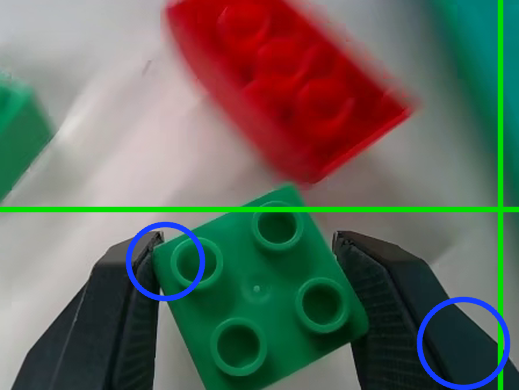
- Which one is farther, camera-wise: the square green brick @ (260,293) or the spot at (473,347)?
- the square green brick @ (260,293)
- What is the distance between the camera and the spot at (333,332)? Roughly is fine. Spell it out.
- eight centimetres
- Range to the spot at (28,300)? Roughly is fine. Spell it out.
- eleven centimetres
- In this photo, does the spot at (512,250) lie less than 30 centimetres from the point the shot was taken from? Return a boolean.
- true
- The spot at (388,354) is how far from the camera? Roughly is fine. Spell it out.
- seven centimetres
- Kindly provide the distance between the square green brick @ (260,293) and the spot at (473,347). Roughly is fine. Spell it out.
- four centimetres
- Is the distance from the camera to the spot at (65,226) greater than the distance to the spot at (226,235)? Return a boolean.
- true
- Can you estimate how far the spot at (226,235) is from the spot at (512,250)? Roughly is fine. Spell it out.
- eight centimetres
